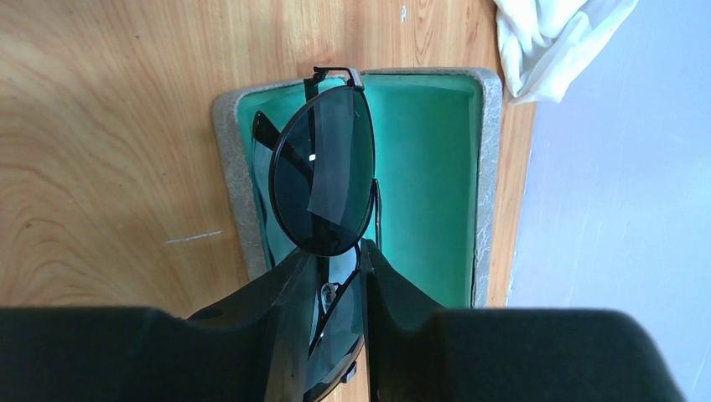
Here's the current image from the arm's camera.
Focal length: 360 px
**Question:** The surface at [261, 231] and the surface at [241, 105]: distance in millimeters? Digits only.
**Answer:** 49

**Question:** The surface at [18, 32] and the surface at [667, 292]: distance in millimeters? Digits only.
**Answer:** 607

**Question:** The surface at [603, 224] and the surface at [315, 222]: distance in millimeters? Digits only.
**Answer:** 483

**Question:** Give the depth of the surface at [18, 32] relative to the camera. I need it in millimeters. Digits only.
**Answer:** 93

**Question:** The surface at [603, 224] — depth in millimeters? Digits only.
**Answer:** 468

